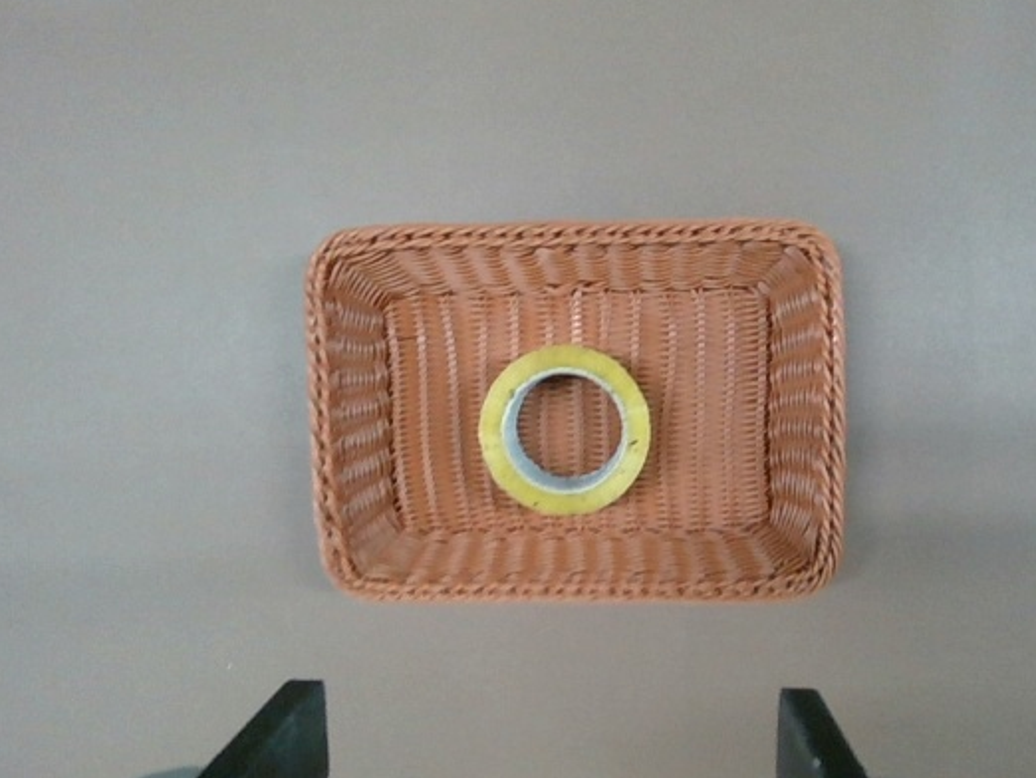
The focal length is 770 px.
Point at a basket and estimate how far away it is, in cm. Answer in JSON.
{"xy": [721, 312], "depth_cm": 54.2}
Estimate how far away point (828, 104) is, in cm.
53.2
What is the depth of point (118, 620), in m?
0.58
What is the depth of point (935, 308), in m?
0.54
